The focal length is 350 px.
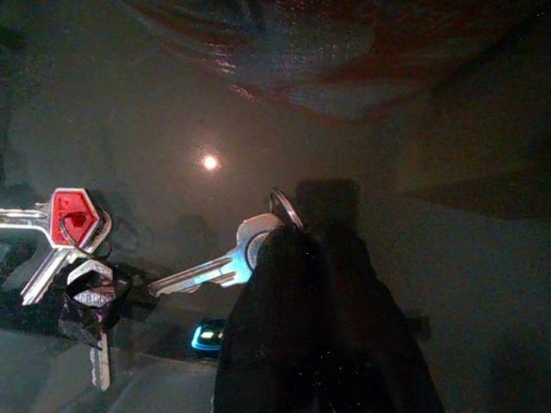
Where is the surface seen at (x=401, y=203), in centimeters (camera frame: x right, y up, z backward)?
(4.3, 0.0, -11.9)

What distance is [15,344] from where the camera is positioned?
0.125m

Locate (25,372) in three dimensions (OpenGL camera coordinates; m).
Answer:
(-0.091, -0.062, -0.126)

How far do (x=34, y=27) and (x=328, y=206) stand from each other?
0.118m

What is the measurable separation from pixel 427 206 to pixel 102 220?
109 millimetres

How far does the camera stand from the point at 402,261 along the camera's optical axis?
12.0 centimetres

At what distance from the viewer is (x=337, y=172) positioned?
12.0 centimetres

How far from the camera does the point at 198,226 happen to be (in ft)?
0.387

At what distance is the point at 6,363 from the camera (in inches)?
4.93

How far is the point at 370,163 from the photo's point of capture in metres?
0.120

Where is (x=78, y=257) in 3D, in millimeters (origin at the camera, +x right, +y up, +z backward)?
(-64, -18, -113)

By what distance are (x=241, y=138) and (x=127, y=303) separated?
0.229 ft

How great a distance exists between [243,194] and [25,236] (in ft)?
0.258

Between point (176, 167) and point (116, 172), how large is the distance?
0.069ft

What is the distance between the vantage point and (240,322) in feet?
0.208

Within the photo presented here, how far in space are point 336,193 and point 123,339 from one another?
9.1cm

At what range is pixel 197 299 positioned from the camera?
11.6cm

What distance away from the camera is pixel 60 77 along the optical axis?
117 mm
